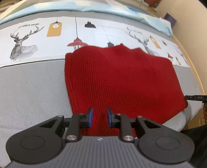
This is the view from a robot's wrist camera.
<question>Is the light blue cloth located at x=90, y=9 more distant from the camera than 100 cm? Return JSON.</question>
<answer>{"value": false}</answer>
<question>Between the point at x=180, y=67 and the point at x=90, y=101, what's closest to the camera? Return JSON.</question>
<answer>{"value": "point at x=90, y=101"}</answer>
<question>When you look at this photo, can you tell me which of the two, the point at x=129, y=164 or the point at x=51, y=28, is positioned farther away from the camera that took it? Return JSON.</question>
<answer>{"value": "point at x=51, y=28"}</answer>
